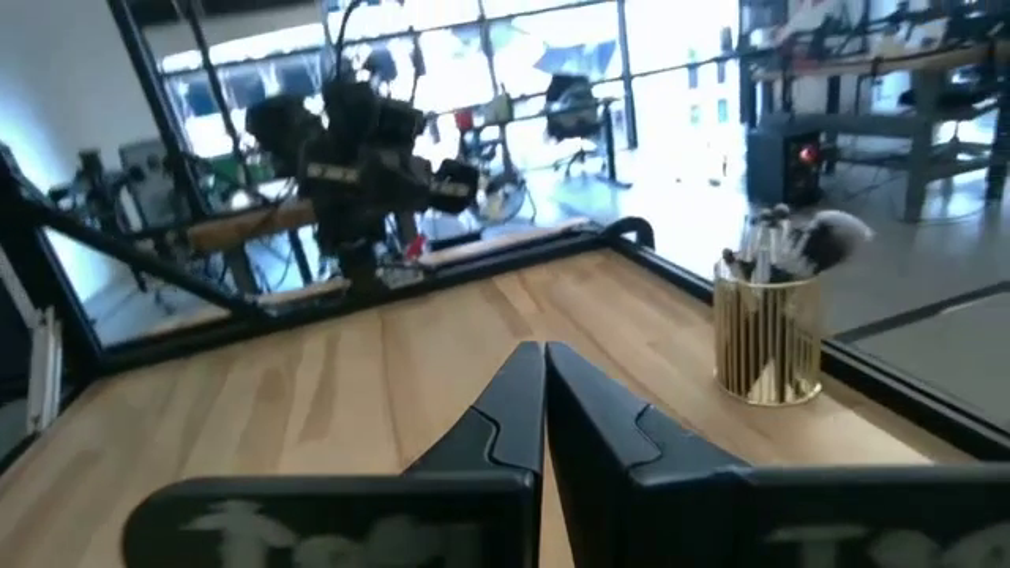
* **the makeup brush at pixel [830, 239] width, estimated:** 1.4 in
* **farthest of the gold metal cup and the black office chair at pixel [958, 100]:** the black office chair
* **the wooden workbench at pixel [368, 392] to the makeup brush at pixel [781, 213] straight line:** 16.0 in
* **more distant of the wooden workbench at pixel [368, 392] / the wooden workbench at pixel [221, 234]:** the wooden workbench at pixel [221, 234]
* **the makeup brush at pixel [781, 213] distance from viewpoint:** 16.2 in
